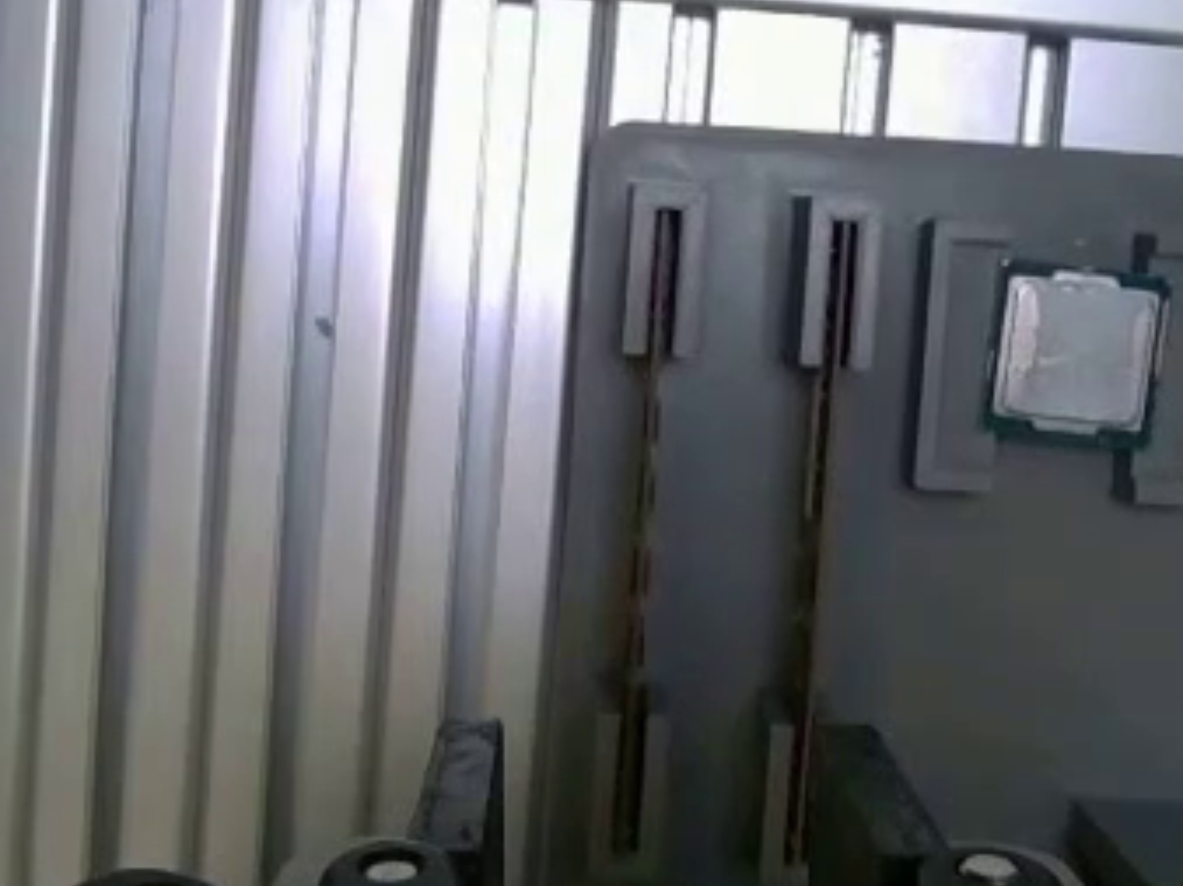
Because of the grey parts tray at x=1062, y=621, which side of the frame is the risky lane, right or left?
right
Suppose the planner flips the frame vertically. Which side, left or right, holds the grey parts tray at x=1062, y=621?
right
